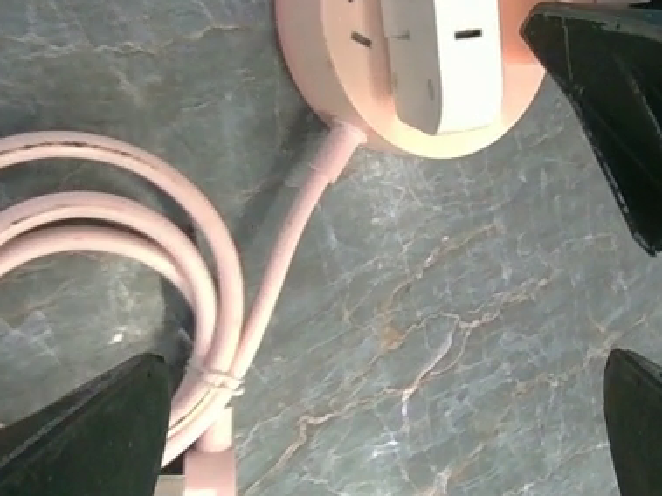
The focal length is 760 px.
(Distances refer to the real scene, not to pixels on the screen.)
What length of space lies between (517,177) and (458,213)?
0.116 ft

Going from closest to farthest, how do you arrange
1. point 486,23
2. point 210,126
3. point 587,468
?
point 486,23, point 210,126, point 587,468

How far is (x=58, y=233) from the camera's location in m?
0.211

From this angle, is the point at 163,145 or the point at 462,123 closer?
the point at 462,123

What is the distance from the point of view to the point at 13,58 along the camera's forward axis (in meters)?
0.209

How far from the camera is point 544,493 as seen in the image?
37.0 cm

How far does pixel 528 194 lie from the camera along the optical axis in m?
0.323

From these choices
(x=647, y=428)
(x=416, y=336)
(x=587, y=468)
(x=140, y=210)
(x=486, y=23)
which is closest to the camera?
(x=647, y=428)

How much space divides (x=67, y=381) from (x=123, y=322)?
24 mm

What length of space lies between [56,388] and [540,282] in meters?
0.208

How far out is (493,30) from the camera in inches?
7.35

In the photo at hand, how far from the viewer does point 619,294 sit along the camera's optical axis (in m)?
0.371

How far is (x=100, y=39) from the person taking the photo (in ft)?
0.721

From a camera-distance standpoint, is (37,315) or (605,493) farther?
(605,493)

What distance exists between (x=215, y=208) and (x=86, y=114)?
1.90 inches

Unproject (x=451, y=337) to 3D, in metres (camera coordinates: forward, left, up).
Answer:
(0.314, -0.051, -0.038)

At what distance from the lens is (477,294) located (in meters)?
0.318

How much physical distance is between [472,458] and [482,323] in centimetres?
6.4

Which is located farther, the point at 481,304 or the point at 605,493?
the point at 605,493

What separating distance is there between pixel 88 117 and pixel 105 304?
0.056 m

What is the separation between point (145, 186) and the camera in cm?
23.4

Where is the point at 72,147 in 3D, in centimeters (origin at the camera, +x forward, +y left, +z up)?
(20.8, 6.8, 2.6)

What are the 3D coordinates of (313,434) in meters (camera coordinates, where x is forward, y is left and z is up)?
(0.285, 0.006, -0.071)
